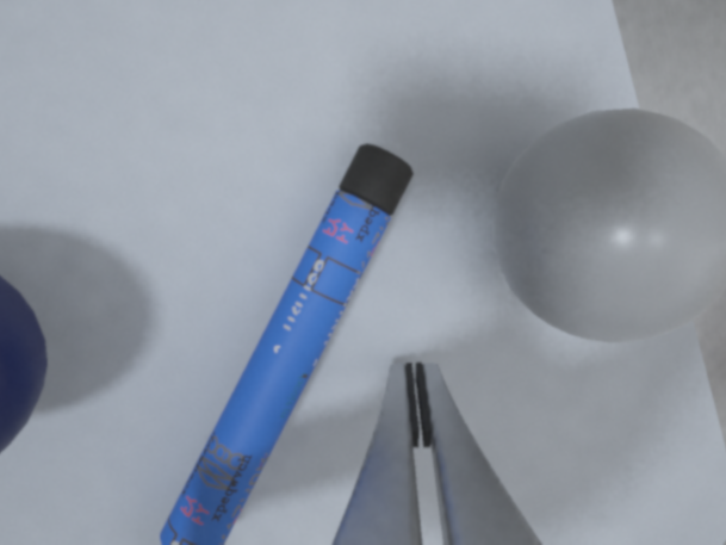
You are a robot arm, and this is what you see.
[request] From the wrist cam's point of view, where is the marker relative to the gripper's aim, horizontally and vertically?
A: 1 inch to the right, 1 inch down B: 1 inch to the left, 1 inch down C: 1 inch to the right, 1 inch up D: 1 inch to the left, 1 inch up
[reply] D
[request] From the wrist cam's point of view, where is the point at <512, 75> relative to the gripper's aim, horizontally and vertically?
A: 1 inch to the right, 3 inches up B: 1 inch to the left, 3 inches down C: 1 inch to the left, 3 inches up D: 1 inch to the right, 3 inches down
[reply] A
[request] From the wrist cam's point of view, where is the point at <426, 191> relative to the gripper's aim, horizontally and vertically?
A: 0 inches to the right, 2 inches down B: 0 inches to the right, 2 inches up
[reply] B
